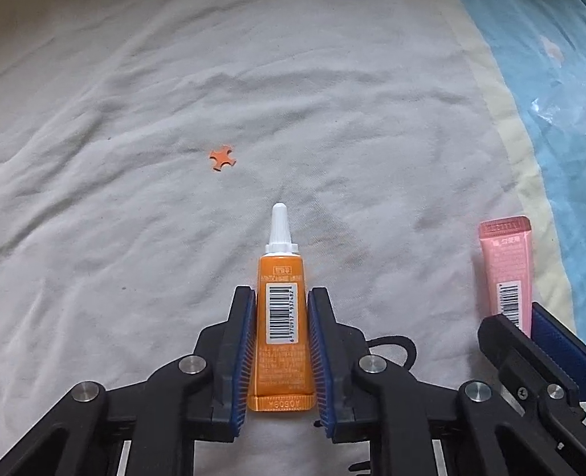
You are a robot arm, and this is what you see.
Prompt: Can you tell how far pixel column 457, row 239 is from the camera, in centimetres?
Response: 14.6 centimetres

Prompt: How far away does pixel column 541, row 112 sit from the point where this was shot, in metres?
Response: 0.169 metres

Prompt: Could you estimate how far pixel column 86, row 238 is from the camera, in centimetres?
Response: 12.7 centimetres

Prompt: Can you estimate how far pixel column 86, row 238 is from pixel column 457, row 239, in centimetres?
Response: 16.0 centimetres

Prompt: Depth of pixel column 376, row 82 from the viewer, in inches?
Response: 6.2 inches

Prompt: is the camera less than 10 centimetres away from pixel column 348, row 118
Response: no

